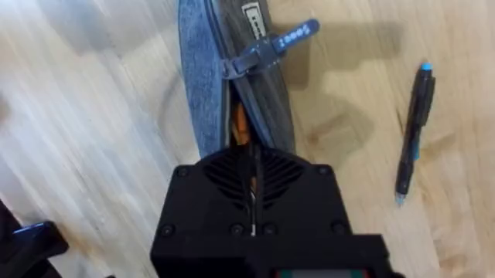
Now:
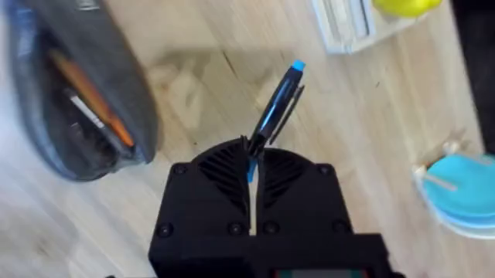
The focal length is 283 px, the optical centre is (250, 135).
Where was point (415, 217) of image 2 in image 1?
out of view
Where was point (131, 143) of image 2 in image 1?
hidden
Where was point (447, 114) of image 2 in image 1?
out of view
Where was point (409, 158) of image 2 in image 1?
out of view
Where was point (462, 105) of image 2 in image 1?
out of view
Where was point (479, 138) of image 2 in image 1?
out of view
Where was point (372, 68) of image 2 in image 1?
out of view
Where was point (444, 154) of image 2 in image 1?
out of view
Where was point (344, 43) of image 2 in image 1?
out of view
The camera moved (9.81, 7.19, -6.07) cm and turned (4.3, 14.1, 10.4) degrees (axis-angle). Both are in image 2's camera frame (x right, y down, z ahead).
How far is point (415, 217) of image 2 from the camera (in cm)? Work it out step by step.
Same point in image 1: out of view, so can't triangulate
Depth ≈ 50.8 cm
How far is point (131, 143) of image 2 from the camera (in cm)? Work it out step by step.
Same point in image 1: hidden, so can't triangulate
Depth ≈ 32.8 cm
